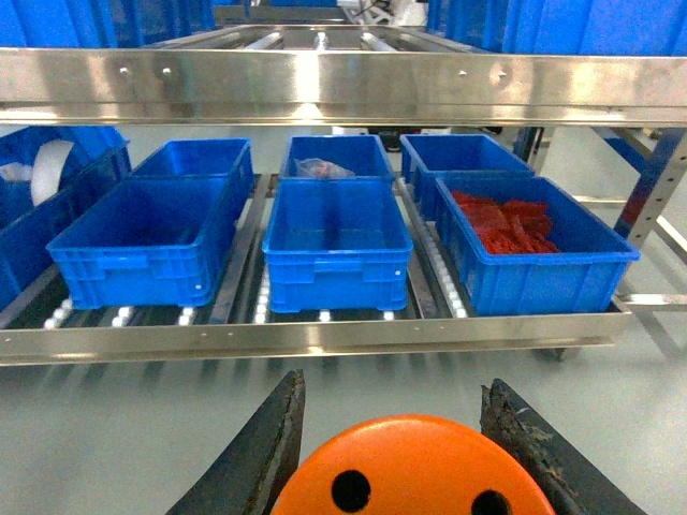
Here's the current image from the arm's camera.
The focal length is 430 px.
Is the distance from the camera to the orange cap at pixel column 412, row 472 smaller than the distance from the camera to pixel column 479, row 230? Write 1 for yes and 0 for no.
1
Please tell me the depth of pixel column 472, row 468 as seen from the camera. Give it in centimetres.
I'd estimate 6.5cm.
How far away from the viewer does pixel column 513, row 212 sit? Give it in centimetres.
I'd estimate 127.8cm.
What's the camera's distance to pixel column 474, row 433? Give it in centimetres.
I'd say 6.9cm.
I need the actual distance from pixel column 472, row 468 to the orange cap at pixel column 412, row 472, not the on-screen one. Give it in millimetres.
About 9mm apart.
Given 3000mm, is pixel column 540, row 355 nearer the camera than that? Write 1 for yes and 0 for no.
1
